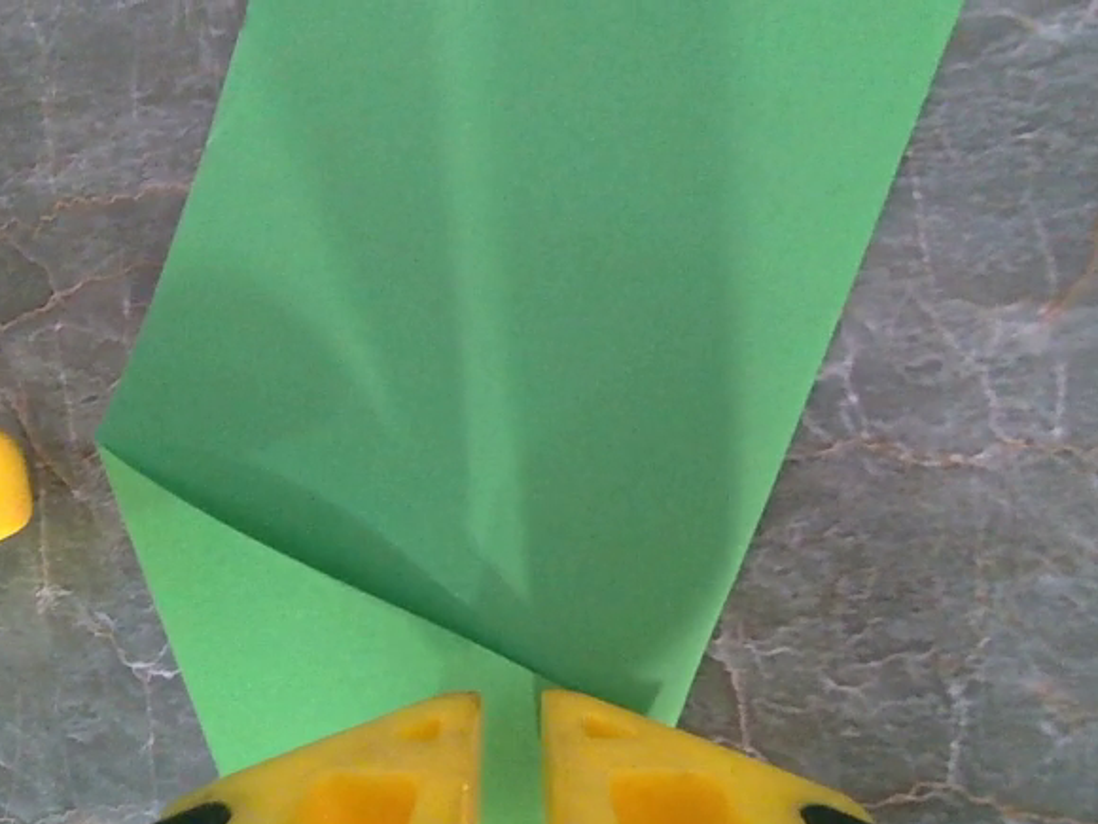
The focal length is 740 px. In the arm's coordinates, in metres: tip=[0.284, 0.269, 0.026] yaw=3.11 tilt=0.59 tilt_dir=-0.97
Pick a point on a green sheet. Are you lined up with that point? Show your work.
Green sheet: at (513, 260)
Where the gripper would land: (531, 711)
Error right in the picture ≈ -0.003 m
Error up in the picture ≈ 0.061 m
Picture right, in the arm's axes = (cos(yaw), sin(yaw)) = (cos(3.11), sin(3.11)) = (-1.000, 0.032)
Picture up, in the arm's axes = (-sin(yaw), cos(yaw)) = (-0.032, -1.000)
Move = error right · picture right + error up · picture up = -0.003 · (-1.000, 0.032) + 0.061 · (-0.032, -1.000) = (0.001, -0.061) m
New position = tip + move = (0.284, 0.269) + (0.001, -0.061) = (0.285, 0.208) m
Length of the move = √(0.001² + (-0.061)²) = 0.061 m
Lined up (within 0.02 m)? 0.061 ≥ 0.02, so no
